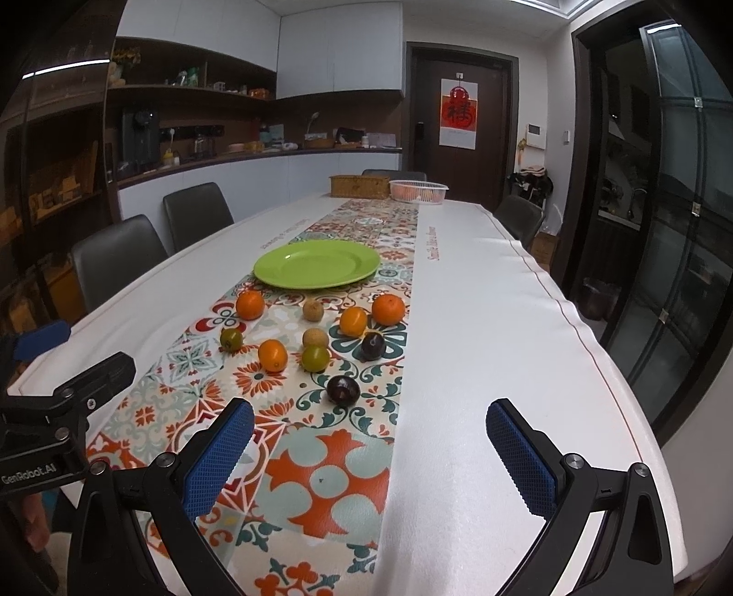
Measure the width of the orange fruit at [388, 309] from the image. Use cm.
4.1 cm

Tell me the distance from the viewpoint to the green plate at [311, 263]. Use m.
Approximately 0.506 m.

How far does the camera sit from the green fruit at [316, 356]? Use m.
The depth is 0.272 m.

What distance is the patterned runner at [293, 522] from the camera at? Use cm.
Its depth is about 14.9 cm.

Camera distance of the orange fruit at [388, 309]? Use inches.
13.2 in.

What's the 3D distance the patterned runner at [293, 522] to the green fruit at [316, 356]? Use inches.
6.2 in

